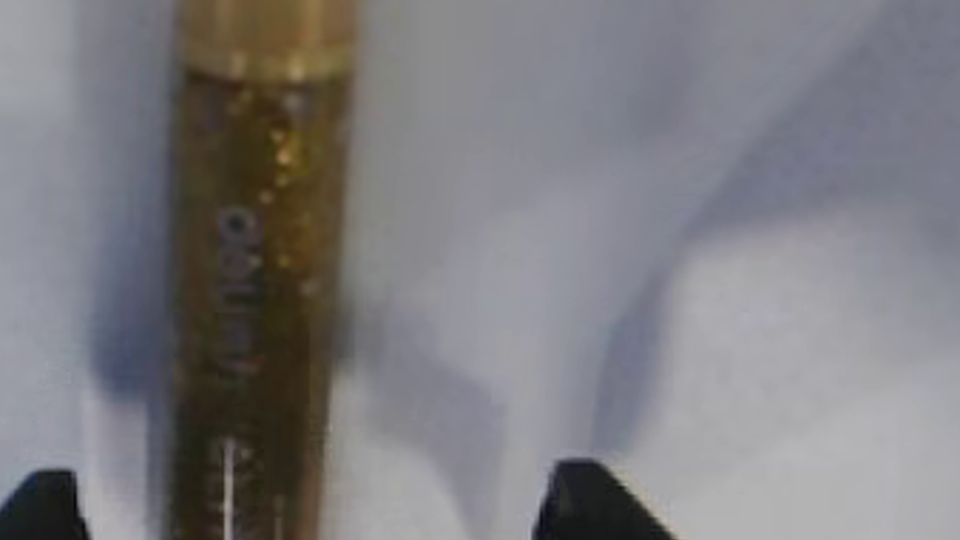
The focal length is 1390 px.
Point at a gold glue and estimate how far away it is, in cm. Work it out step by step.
Position in the image: (254, 297)
Opposite edges: (174, 263), (338, 269)
Size in the image = sqrt((338 - 174)^2 + (269 - 263)^2) = 164 px
Actual size ≈ 1.3 cm
Distance from the camera = focal length * actual size / size in the image = 1390 * 1.3 / 164 = 11.0 cm
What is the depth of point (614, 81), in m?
0.112
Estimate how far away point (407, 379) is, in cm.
12.6
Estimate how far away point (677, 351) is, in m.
0.122
